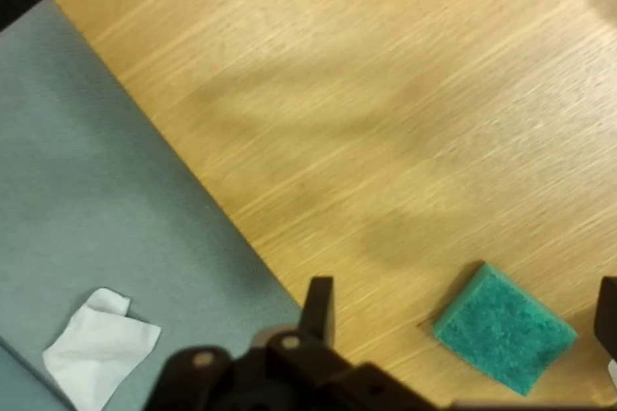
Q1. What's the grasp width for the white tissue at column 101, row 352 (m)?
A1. Maybe 0.098 m.

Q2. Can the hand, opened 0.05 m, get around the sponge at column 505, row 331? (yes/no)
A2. no

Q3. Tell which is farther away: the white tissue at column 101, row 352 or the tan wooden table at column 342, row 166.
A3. The white tissue lies farther out.

